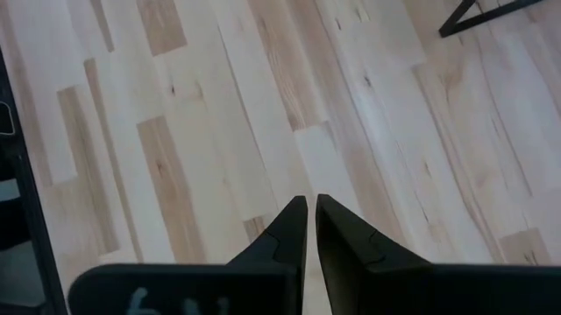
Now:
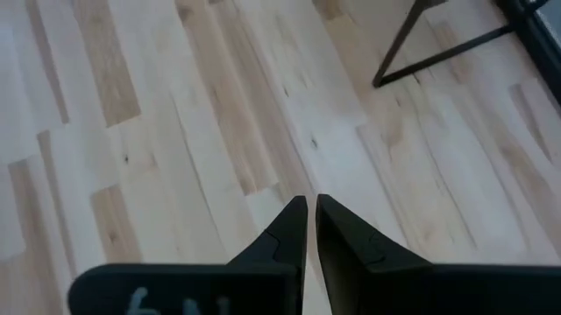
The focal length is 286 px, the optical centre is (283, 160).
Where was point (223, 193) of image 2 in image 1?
[270, 128]
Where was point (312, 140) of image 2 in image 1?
[365, 78]
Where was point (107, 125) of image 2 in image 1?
[152, 54]
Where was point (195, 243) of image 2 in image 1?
[242, 176]
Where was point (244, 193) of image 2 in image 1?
[293, 129]
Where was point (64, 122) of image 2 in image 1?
[109, 49]
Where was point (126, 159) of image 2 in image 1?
[173, 91]
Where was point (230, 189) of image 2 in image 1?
[278, 124]
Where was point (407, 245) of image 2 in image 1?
[458, 189]
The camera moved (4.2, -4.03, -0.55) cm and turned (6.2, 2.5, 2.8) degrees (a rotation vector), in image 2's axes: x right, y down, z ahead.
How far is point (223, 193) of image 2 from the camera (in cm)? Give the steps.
Match in image 1: (270, 128)
Lens distortion: small
With the camera's turn undone = (270, 128) rotated by (-6.2, -2.5, -2.8) degrees = (257, 160)
Disparity in x = 257 − 223 = 34 px
Pixels from centre = 257 − 283 = -26 px
Depth = (focal length × move right − pixels from centre × move ahead) ÷ disparity = (286 × 4.2 − (-26) × (-0.55)) ÷ 34 = (1201.2 − 14.3) ÷ 34 = 1186.9 ÷ 34 = 34.9 cm
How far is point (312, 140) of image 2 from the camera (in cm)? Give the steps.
Match in image 1: (365, 78)
Lens distortion: small
With the camera's turn undone = (365, 78) rotated by (-6.2, -2.5, -2.8) degrees = (347, 108)
Disparity in x = 347 − 312 = 35 px
Pixels from centre = 347 − 283 = 64 px
Depth = (focal length × move right − pixels from centre × move ahead) ÷ disparity = (286 × 4.2 − 64 × (-0.55)) ÷ 35 = (1201.2 − (-35.2)) ÷ 35 = 1236.4 ÷ 35 = 35.3 cm
